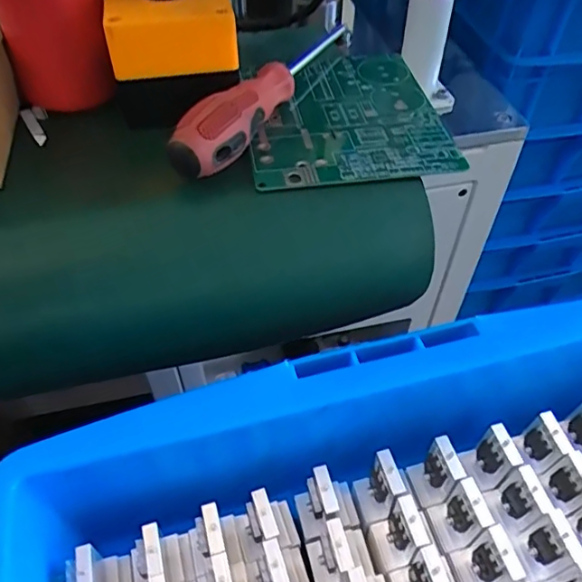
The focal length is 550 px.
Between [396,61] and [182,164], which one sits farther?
[396,61]

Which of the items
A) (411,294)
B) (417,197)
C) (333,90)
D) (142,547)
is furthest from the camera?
(333,90)

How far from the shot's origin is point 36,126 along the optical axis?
35.1 cm

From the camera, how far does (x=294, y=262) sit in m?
0.320

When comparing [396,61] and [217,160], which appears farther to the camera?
[396,61]

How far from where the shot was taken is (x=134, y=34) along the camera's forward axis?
1.009ft

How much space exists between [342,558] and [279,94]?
263 millimetres

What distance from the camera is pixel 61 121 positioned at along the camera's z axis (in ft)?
1.167

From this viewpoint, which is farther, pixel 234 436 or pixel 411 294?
pixel 411 294

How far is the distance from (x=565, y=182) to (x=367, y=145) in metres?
0.663

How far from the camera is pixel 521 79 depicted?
704 mm

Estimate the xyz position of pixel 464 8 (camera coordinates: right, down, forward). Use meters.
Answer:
(0.228, -0.373, 0.722)

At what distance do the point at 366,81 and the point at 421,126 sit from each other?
6.6 centimetres

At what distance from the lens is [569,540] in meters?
0.273

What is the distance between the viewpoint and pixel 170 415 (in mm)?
276

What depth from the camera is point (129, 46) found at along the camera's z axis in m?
0.322

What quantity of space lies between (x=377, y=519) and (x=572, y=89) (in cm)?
66.7

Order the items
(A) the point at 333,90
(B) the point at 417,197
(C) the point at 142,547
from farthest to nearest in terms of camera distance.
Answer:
(A) the point at 333,90 > (B) the point at 417,197 > (C) the point at 142,547

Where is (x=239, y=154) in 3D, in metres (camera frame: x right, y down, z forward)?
(-0.029, -0.076, 0.306)

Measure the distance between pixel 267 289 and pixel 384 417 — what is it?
10.0cm

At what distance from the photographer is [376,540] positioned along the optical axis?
0.305m

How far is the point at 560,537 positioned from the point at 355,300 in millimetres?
164

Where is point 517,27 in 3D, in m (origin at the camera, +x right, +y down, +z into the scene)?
(0.271, -0.315, 0.654)
